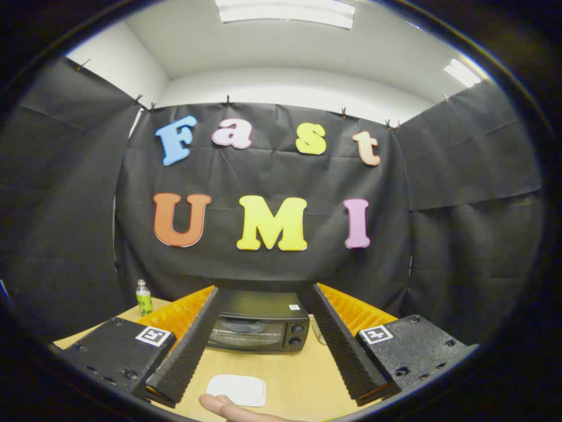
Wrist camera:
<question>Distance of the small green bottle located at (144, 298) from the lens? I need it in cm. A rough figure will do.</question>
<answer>51 cm.</answer>
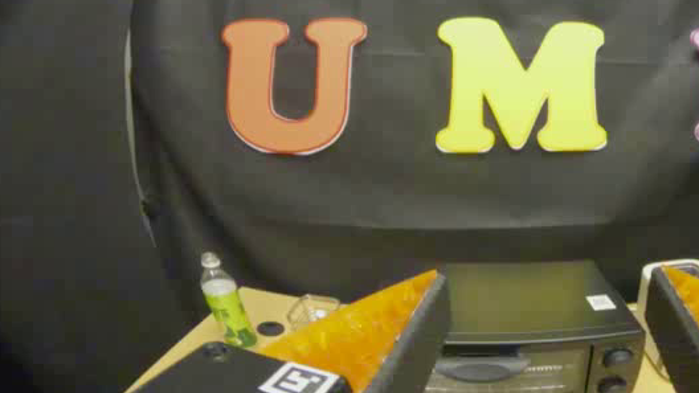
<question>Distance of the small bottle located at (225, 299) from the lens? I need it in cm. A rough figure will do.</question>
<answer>71 cm.</answer>
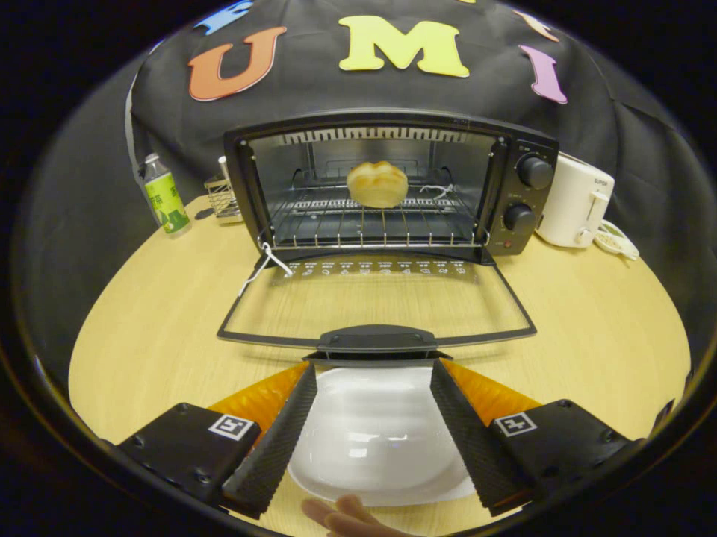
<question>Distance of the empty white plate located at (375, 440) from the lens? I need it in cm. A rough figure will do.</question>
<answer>13 cm.</answer>
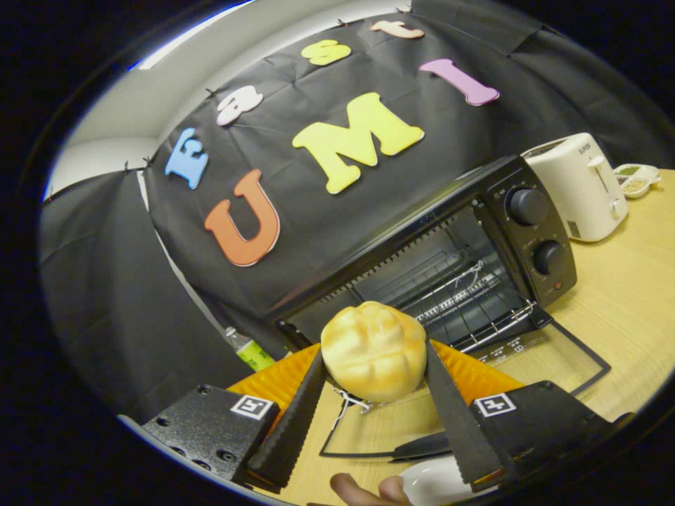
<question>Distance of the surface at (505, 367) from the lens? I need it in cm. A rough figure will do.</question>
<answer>16 cm.</answer>
